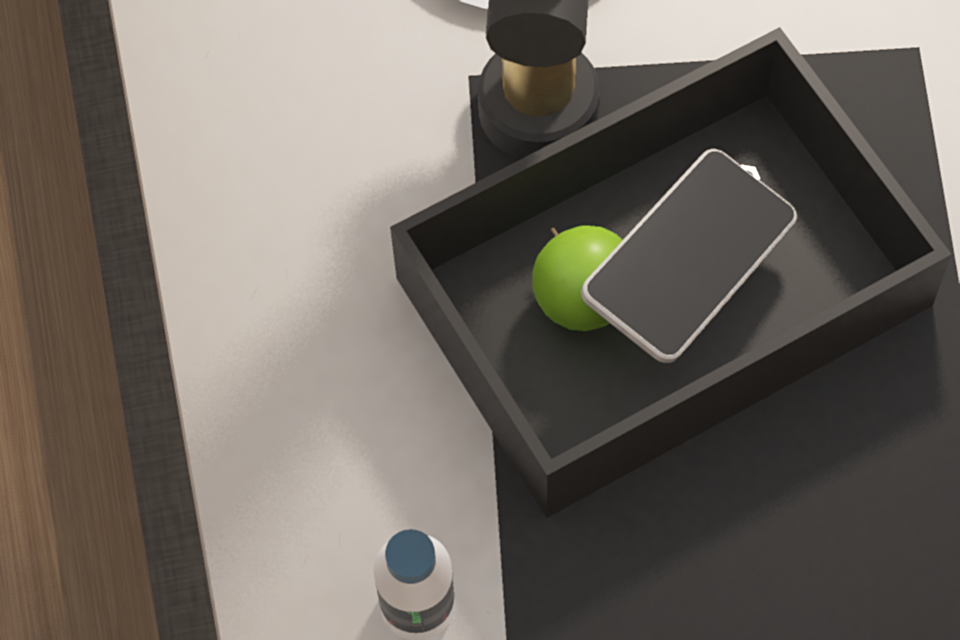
What distance separates the phone near (688, 255) from the bottle near (414, 585) (metres)?
Answer: 0.29 m.
What's the depth to point (737, 147) (metres)?
Answer: 1.57 m.
Tell me the distance from the camera to the phone near (688, 255). Give it in metres.
Answer: 1.46 m.
Which is farther away in this picture, point (746, 113) or the bottle near (414, 585)?
Answer: Point (746, 113).
Distance between point (583, 579) and point (746, 113) please
Give it in metres.
Answer: 0.36 m.
Work out how far point (583, 579) is from the camera's viewpoint. Give it in metres.
Answer: 1.44 m.
In the actual world, point (854, 205) is how far from point (576, 113) (metres)?
Answer: 0.20 m.
Distance of point (613, 473) from the lens (metres)?
Answer: 1.45 m.
